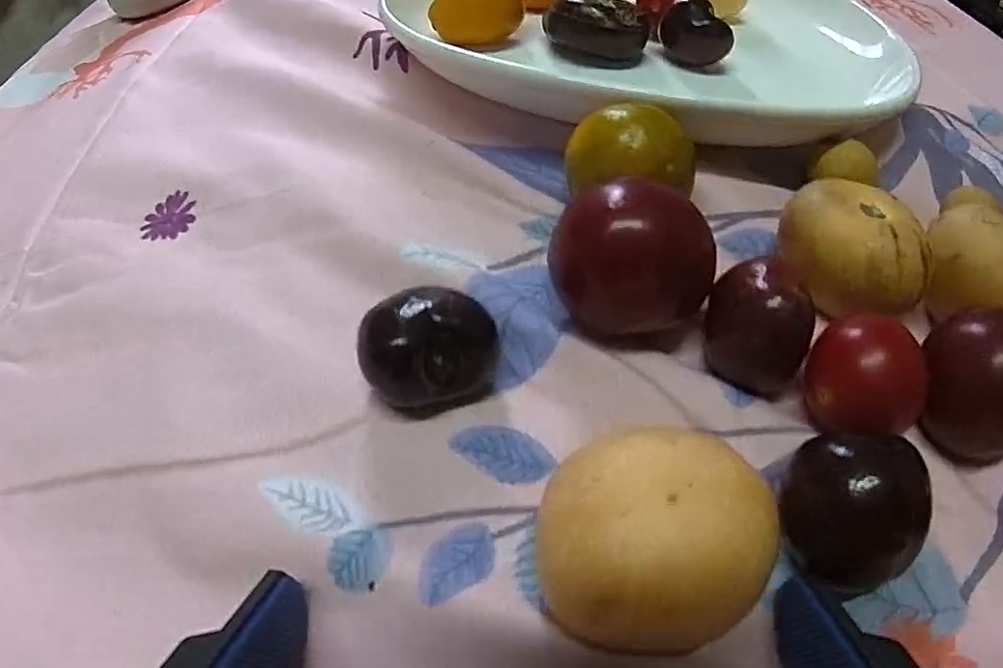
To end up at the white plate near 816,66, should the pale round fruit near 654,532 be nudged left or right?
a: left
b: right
b
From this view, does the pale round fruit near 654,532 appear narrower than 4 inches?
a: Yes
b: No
a
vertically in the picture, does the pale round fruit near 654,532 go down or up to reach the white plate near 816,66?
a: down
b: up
b
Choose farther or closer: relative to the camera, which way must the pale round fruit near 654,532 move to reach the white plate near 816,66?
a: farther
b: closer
a
